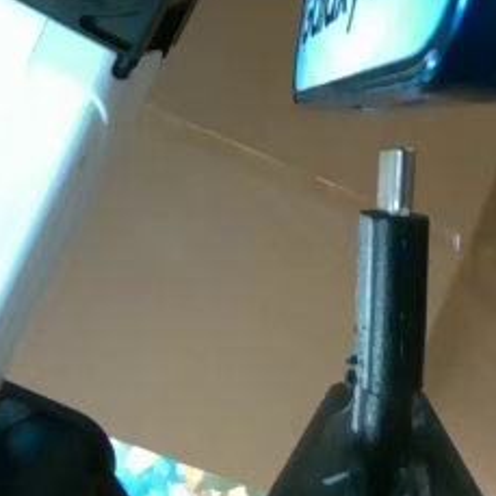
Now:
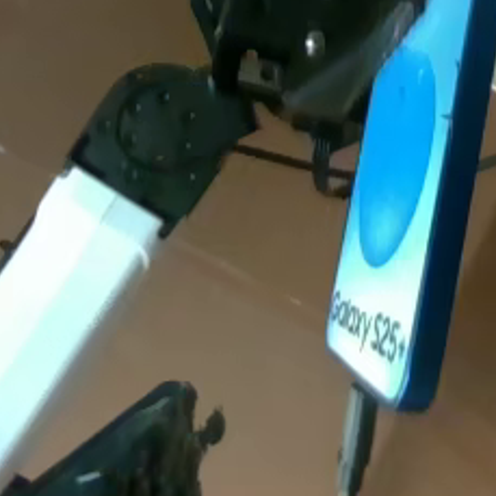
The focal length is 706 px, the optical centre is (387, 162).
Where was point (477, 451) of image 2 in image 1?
out of view
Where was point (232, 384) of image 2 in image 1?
[272, 273]
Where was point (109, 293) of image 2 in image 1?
[70, 149]
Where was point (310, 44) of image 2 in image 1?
out of view
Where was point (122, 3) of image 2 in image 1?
out of view
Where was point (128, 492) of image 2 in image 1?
on the gripper
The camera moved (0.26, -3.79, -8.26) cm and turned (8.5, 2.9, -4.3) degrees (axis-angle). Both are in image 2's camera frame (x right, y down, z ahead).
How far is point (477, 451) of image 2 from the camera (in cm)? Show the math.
In image 1: out of view, so can't triangulate
Depth by eye ~ 71.1 cm
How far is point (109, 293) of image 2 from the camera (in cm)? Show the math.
In image 1: (70, 149)
Lens distortion: small
With the camera's turn undone = (70, 149) rotated by (-8.5, -2.9, 4.3) degrees = (22, 229)
Shift in x = 22 - 109 = -87 px
Pixels from centre = 22 - 387 = -365 px
Depth = (focal length * move right - pixels from centre * move ahead) / shift = (706 * 0.26 - (-365) * (-8.26)) / (-87) = (183.56 - 3014.9) / (-87) = -2831.34 / (-87) = 32.5 cm
